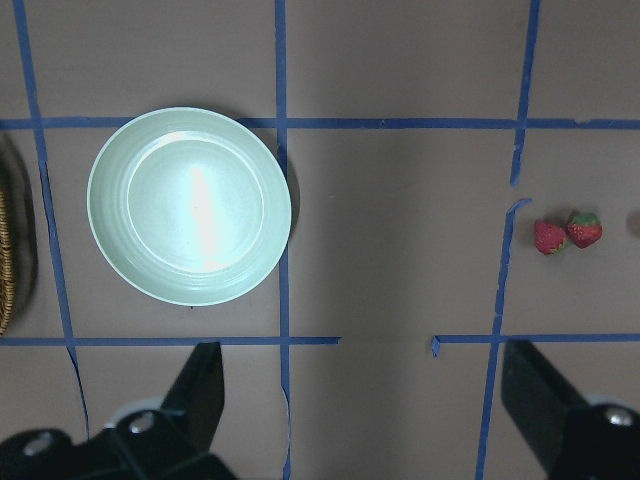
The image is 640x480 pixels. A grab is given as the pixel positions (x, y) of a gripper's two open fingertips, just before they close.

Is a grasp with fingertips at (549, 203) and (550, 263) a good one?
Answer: Yes

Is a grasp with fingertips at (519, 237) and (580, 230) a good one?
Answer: No

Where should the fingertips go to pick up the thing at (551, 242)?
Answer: [[562, 207], [562, 253]]

